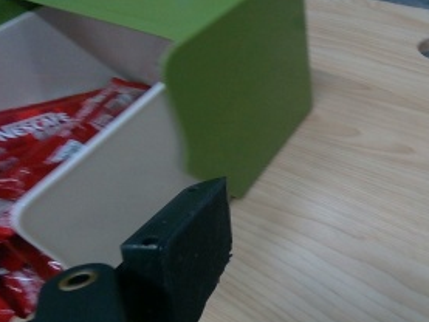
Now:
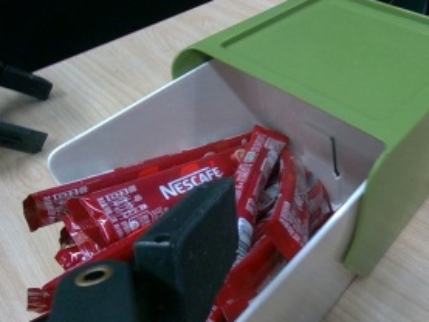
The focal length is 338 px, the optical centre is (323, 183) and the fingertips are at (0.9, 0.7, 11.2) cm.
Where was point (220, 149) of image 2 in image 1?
[72, 99]
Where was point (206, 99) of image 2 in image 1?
[44, 53]
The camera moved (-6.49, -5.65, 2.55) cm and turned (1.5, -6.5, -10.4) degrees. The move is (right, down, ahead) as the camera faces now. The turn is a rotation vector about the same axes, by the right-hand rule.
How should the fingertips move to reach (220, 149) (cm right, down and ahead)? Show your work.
In image 1: (72, 99)
Lens distortion: small
Without the rotation = (72, 99) rotated by (-1.5, 6.5, 10.4) degrees = (145, 77)
Parallax in x = 145 - 220 = -75 px
Pixels from centre = 145 - 323 = -178 px
Depth = (focal length × move right - pixels from centre × move ahead) / parallax = (338 × (-6.49) - (-178) × 2.55) / (-75) = (-2193.62 - (-453.9)) / (-75) = -1739.72 / (-75) = 23.2 cm
Right of the camera = (x - centre x) × depth / focal length = (220 - 323) × 23.2 / 338 = -7.1 cm
Down from the camera = (y - centre y) × depth / focal length = (149 - 183) × 23.2 / 338 = -2.3 cm
Offset = (right, down, depth) - fingertips = (-7.1, -2.3, 23.2) - (0.9, 0.7, 11.2) = (-8.0, -3.0, 12.0) cm
Would the fingertips close on that exact spot? no
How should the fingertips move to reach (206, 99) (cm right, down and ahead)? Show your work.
In image 1: (44, 53)
Lens distortion: small
Without the rotation = (44, 53) rotated by (-1.5, 6.5, 10.4) degrees = (129, 32)
Parallax in x = 129 - 206 = -77 px
Pixels from centre = 129 - 323 = -194 px
Depth = (focal length × move right - pixels from centre × move ahead) / parallax = (338 × (-6.49) - (-194) × 2.55) / (-77) = (-2193.62 - (-494.7)) / (-77) = -1698.92 / (-77) = 22.1 cm
Right of the camera = (x - centre x) × depth / focal length = (206 - 323) × 22.1 / 338 = -7.7 cm
Down from the camera = (y - centre y) × depth / focal length = (99 - 183) × 22.1 / 338 = -5.5 cm
Offset = (right, down, depth) - fingertips = (-7.7, -5.5, 22.1) - (0.9, 0.7, 11.2) = (-8.6, -6.2, 10.9) cm
Would the fingertips close on that exact spot? no
